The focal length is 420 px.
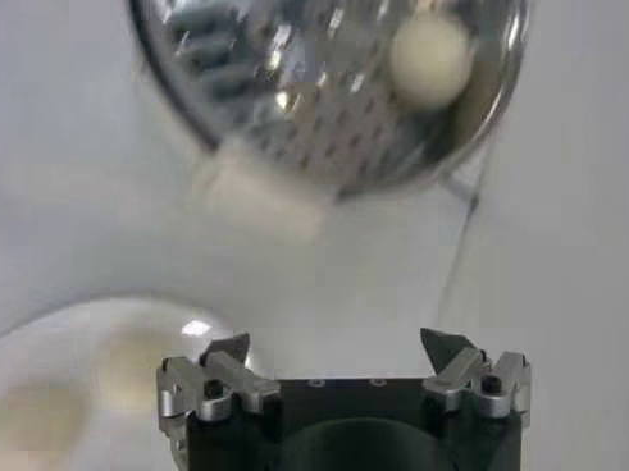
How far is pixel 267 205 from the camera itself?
277mm

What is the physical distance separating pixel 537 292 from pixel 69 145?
2.129 feet

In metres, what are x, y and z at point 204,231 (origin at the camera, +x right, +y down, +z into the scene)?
(-0.117, -0.005, 0.452)

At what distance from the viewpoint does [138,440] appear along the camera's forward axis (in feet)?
1.394

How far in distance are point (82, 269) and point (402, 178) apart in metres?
0.312

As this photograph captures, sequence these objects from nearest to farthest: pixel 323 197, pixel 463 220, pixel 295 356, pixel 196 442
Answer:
pixel 196 442, pixel 323 197, pixel 295 356, pixel 463 220

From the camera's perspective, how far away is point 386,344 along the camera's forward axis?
547 mm

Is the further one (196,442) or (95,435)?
(95,435)

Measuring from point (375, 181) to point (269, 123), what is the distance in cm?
9.4

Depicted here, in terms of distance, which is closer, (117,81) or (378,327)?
(117,81)

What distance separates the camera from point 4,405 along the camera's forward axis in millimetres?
374

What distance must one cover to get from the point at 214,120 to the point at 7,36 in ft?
0.792

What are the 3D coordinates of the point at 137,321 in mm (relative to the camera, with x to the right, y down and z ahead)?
(-173, 85, 413)

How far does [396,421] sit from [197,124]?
231 millimetres

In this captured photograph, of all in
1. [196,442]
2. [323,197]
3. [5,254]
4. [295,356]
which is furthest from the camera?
[295,356]

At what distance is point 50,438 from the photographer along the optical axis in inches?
15.40

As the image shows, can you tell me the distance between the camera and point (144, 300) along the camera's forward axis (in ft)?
1.345

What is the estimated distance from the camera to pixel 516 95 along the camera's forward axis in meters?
0.610

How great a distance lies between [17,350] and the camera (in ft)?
1.221

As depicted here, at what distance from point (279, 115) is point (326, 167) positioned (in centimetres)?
5.5

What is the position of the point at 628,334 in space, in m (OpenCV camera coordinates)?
(0.541, 0.171, 0.712)

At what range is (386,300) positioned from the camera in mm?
545

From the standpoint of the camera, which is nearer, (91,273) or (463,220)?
(91,273)
